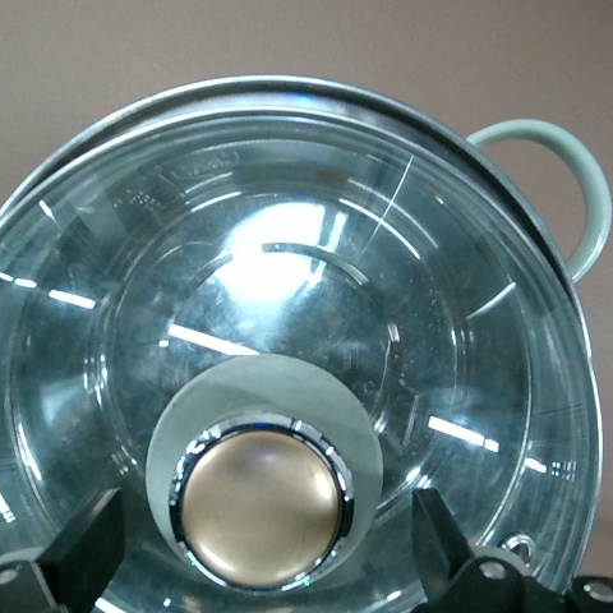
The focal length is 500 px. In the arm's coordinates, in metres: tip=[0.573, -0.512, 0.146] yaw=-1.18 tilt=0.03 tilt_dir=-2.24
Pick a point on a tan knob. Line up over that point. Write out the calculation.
Tan knob: pixel (258, 506)
Spot straight below the gripper: (269, 499)
Gap right in the picture: about 0.000 m
Gap up in the picture: about 0.017 m
Picture right, in the arm's axes = (cos(yaw), sin(yaw)) = (cos(-1.18), sin(-1.18)) = (0.381, -0.925)
Picture up, in the arm's axes = (-sin(yaw), cos(yaw)) = (0.925, 0.381)
Move = gap right * picture right + gap up * picture up = 0.000 * (0.381, -0.925) + 0.017 * (0.925, 0.381) = (0.016, 0.006) m
Target = tip + move = (0.573, -0.512) + (0.016, 0.006) = (0.589, -0.506) m
Distance to move = sqrt(0.016^2 + 0.006^2) = 0.017 m
Lined up before the move (within 0.02 m)? 0.017 < 0.02, so yes
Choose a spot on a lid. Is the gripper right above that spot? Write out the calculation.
Lid: pixel (271, 254)
Spot straight below the gripper: (269, 499)
Gap right in the picture: about 0.003 m
Gap up in the picture: about 0.080 m
Picture right, in the arm's axes = (cos(yaw), sin(yaw)) = (cos(-1.18), sin(-1.18)) = (0.381, -0.925)
Picture up, in the arm's axes = (-sin(yaw), cos(yaw)) = (0.925, 0.381)
Move = gap right * picture right + gap up * picture up = 0.003 * (0.381, -0.925) + 0.080 * (0.925, 0.381) = (0.075, 0.028) m
Target = tip + move = (0.573, -0.512) + (0.075, 0.028) = (0.648, -0.484) m
Distance to move = sqrt(0.075^2 + 0.028^2) = 0.080 m
Lined up (within 0.02 m)? 0.080 >= 0.02, so no
